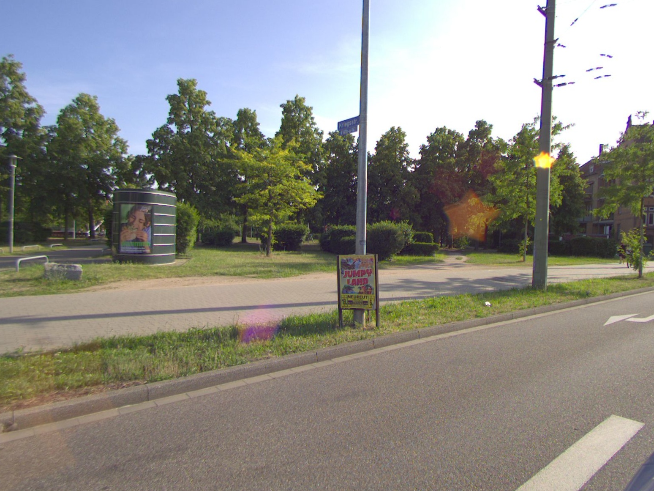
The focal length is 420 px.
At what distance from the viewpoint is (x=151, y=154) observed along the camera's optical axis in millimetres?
36885

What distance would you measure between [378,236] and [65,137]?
2793cm

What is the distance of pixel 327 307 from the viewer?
832cm

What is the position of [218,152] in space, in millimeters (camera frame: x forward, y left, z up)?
(36449, 9370, 7752)

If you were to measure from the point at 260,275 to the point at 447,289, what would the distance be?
573 centimetres

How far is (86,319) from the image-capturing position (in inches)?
259

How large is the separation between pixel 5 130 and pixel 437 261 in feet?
121

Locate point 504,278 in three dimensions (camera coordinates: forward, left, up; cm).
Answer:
(1517, -645, -115)

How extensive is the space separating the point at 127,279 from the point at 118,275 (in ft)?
2.72

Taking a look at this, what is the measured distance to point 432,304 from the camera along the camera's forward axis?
872 centimetres

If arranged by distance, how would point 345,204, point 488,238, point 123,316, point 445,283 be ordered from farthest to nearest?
point 488,238 > point 345,204 > point 445,283 > point 123,316

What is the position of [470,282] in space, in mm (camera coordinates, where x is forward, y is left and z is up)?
(13431, -4626, -1142)

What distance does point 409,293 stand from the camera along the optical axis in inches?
415

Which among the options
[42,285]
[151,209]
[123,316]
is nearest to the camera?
[123,316]

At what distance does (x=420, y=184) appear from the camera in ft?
132

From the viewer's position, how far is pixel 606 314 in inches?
352

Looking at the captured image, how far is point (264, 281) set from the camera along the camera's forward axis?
11.7 m

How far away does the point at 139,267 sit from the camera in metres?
13.8

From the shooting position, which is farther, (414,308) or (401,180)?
(401,180)

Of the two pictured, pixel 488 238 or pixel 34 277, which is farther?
pixel 488 238

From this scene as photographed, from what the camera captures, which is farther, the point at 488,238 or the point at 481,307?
the point at 488,238

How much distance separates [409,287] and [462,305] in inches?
109

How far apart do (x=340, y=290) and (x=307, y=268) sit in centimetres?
876
